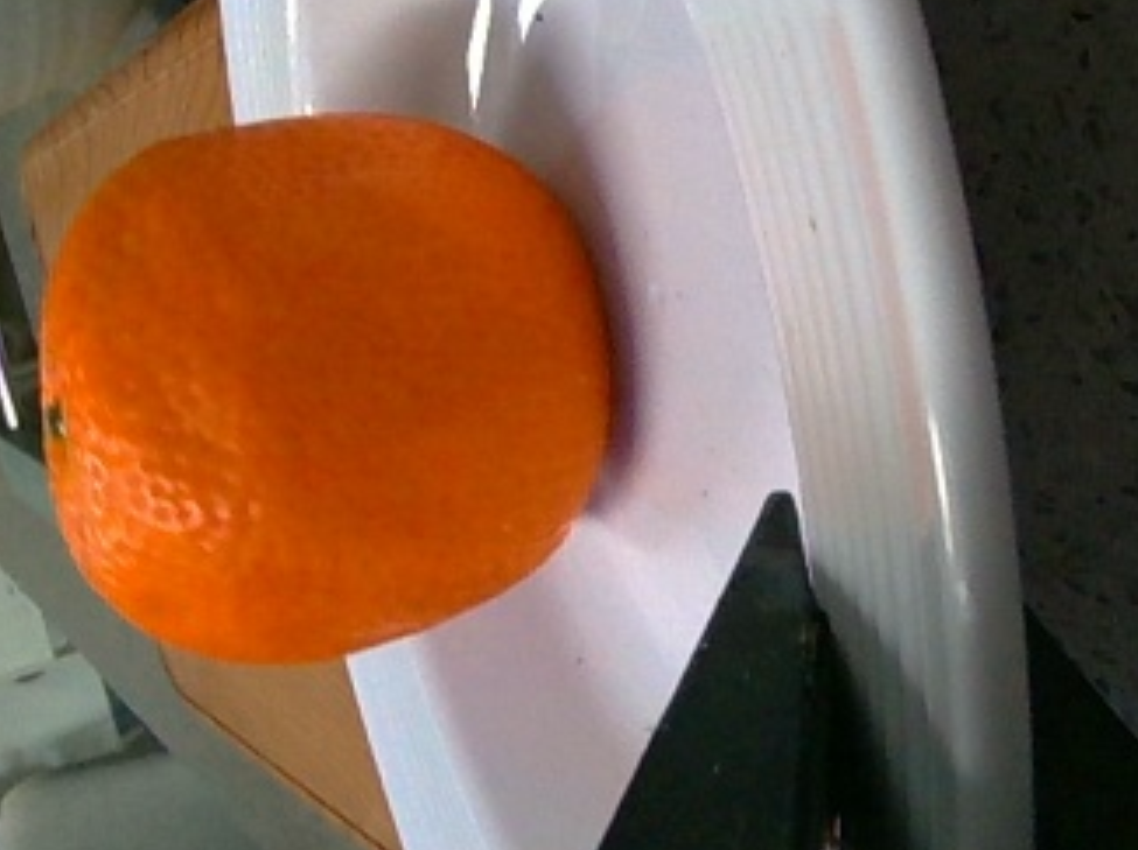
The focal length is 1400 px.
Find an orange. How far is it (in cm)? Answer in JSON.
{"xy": [323, 379], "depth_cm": 14.7}
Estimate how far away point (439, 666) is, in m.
0.204
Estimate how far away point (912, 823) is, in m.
0.071
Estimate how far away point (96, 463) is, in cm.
14.4
